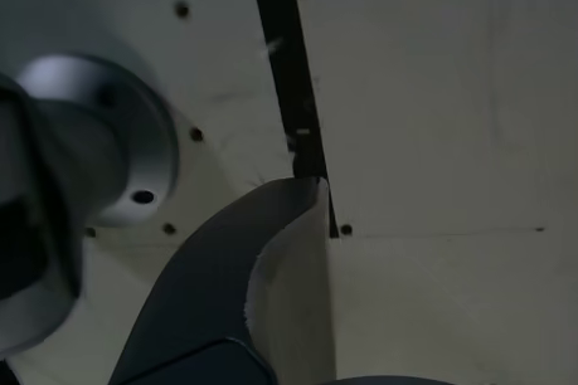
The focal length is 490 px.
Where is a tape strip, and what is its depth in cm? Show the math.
Pixel: (292, 66)
Opposite edges: (275, 79), (309, 71)
Apparent span = √((309 − 275)² + (79 − 71)²) = 35 px
Physical span ≈ 1.9 cm
Depth = focal length × physical span ÷ apparent span = 490 × 1.9 ÷ 35 = 26.6 cm
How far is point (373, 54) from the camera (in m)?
0.247
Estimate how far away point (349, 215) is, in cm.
29.4
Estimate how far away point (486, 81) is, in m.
0.244
